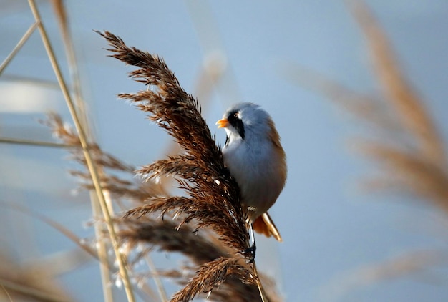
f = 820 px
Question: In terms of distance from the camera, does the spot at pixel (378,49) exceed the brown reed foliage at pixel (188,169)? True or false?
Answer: True

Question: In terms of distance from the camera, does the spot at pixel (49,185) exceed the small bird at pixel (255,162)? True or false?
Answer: True

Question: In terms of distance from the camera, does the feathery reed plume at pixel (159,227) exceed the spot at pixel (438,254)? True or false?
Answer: False

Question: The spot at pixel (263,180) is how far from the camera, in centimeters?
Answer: About 51.3 centimeters

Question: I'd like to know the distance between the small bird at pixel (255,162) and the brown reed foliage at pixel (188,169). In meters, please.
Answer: About 0.090 meters

